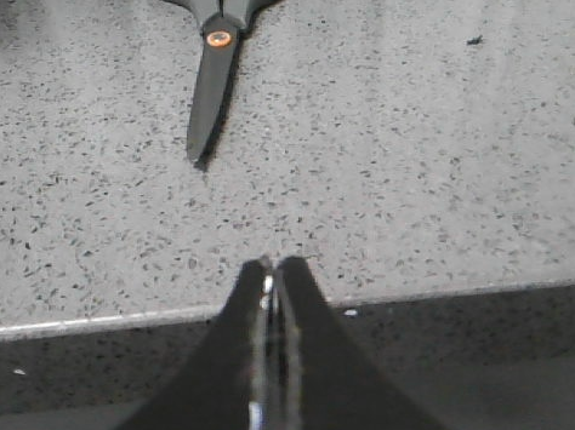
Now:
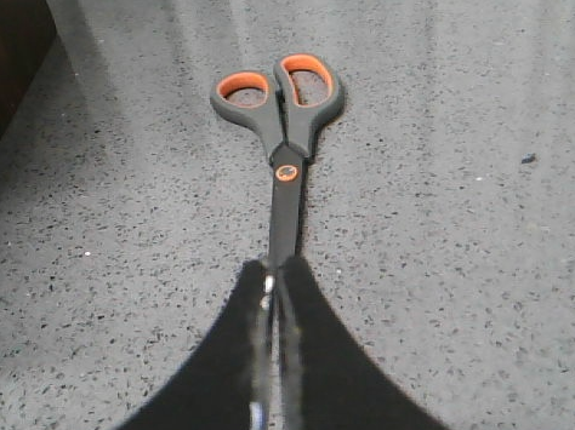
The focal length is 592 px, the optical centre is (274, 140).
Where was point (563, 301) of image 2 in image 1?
[502, 157]
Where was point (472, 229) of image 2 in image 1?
[412, 96]
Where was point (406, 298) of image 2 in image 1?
[338, 152]
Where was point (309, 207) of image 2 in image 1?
[241, 74]
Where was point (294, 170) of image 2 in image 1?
[227, 36]
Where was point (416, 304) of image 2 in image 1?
[347, 158]
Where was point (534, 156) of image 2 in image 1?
[480, 39]
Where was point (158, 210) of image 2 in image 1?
[71, 71]
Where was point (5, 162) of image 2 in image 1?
out of view
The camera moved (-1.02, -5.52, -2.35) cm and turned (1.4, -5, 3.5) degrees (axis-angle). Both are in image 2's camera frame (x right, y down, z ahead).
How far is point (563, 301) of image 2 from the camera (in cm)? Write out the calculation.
Match in image 1: (502, 157)
Lens distortion: small
With the camera's turn undone = (502, 157) rotated by (-1.4, 5, -3.5) degrees = (565, 156)
Parallax in y = 156 - 301 = -145 px
Pixels from centre = 156 - 140 = 16 px
Depth = (focal length × move down - pixels from centre × move ahead) / parallax = (592 × (-5.52) - 16 × (-2.35)) / (-145) = (-3267.84 - (-37.6)) / (-145) = -3230.24 / (-145) = 22.3 cm
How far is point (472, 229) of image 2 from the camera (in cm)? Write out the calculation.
Match in image 1: (412, 96)
Lens distortion: small
With the camera's turn undone = (412, 96) rotated by (-1.4, 5, -3.5) degrees = (465, 99)
Parallax in y = 99 - 229 = -130 px
Pixels from centre = 99 - 140 = -41 px
Depth = (focal length × move down - pixels from centre × move ahead) / parallax = (592 × (-5.52) - (-41) × (-2.35)) / (-130) = (-3267.84 - 96.35) / (-130) = -3364.19 / (-130) = 25.9 cm
